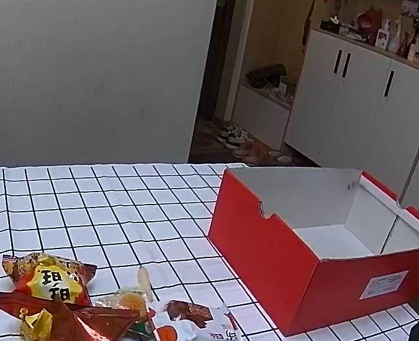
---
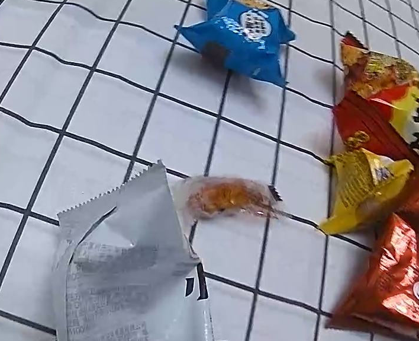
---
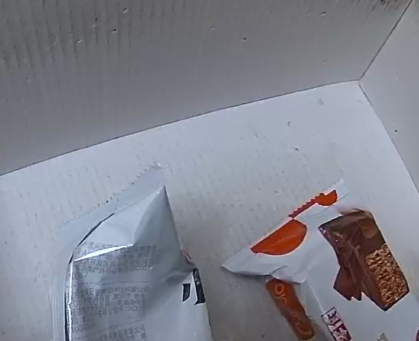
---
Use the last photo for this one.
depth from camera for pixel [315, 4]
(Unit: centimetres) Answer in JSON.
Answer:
{"value_cm": 18.9}
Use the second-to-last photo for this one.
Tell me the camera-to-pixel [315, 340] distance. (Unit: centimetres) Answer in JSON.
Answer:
{"value_cm": 20.7}
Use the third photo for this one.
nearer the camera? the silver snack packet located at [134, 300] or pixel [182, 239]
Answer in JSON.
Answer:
{"value": "silver snack packet located at [134, 300]"}
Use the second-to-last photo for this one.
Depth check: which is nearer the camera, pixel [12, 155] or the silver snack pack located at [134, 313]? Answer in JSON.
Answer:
{"value": "silver snack pack located at [134, 313]"}
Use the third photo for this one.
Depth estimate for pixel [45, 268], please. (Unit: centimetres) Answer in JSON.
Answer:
{"value_cm": 18.1}
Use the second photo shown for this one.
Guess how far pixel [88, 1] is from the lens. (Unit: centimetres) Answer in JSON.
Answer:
{"value_cm": 26.7}
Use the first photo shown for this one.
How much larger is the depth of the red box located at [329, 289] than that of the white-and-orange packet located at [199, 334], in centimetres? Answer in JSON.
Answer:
{"value_cm": 6.3}
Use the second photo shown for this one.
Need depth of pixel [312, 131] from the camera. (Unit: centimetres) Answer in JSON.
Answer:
{"value_cm": 27.6}
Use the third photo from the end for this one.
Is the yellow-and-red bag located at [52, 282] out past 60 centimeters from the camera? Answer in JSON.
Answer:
{"value": false}
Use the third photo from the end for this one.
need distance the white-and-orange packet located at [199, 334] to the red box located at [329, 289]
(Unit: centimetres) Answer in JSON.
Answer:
{"value_cm": 15.6}
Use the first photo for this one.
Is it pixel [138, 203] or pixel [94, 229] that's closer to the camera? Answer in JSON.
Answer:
{"value": "pixel [94, 229]"}
